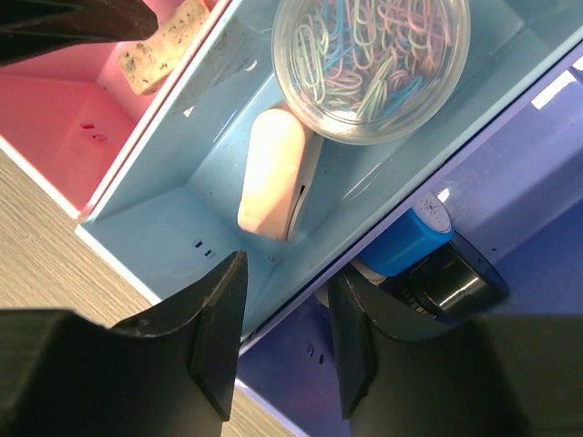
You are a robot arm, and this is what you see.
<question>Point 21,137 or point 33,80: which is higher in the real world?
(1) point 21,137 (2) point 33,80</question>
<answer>1</answer>
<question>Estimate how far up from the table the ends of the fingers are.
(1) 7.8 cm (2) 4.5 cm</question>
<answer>2</answer>
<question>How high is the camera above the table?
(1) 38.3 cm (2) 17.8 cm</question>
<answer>2</answer>
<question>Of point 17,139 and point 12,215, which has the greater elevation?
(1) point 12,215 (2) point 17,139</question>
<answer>2</answer>
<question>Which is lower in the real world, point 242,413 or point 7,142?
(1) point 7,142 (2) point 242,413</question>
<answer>2</answer>
